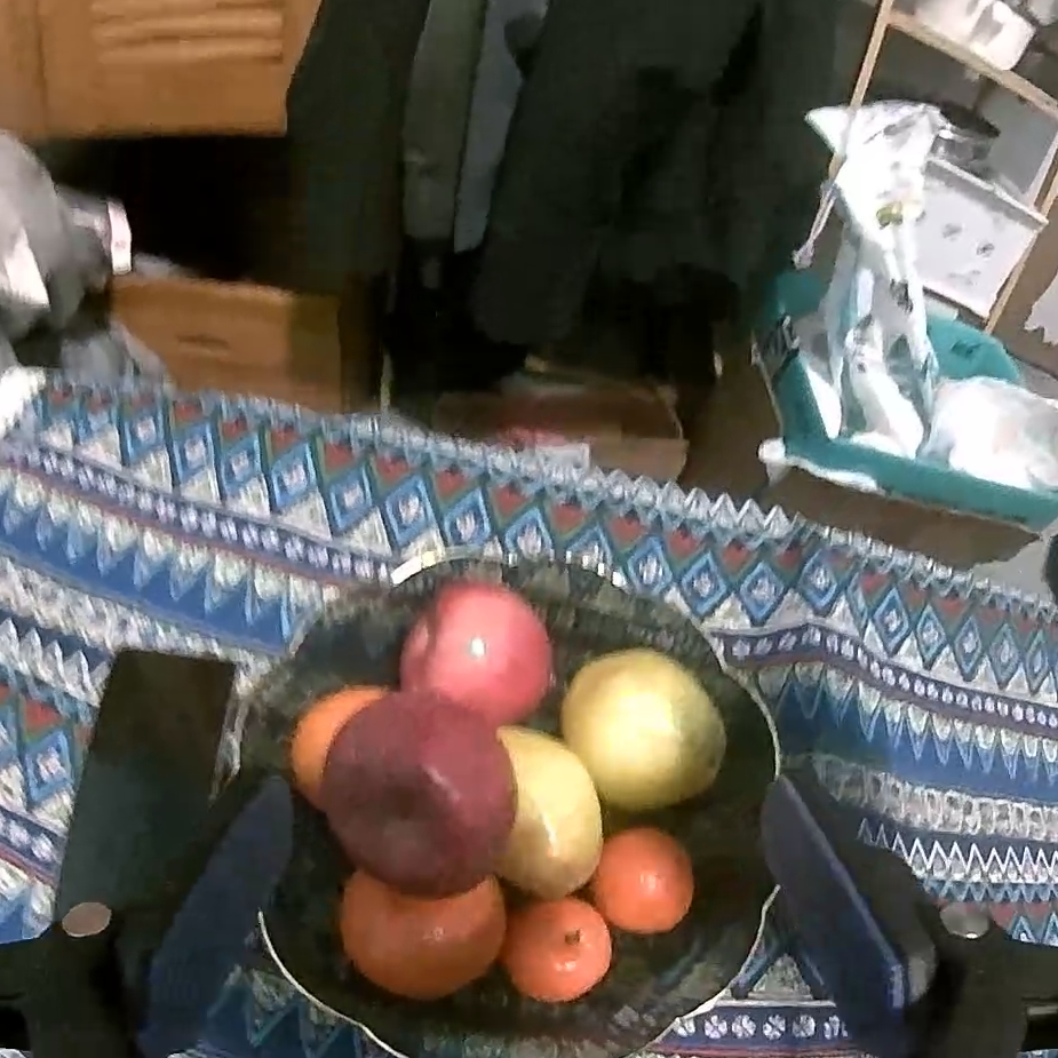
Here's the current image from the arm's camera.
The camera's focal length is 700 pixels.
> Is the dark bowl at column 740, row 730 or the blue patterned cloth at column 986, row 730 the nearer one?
Should be the dark bowl.
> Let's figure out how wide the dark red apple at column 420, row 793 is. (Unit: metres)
Maybe 0.07 metres.
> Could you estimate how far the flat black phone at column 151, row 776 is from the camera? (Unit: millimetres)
Close to 293 millimetres.
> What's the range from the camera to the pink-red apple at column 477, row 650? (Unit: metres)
It's about 0.30 metres away.
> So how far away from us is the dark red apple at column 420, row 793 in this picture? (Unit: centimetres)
I'd say 21 centimetres.
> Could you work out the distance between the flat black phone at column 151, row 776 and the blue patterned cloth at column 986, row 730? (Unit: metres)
Roughly 0.49 metres in a straight line.
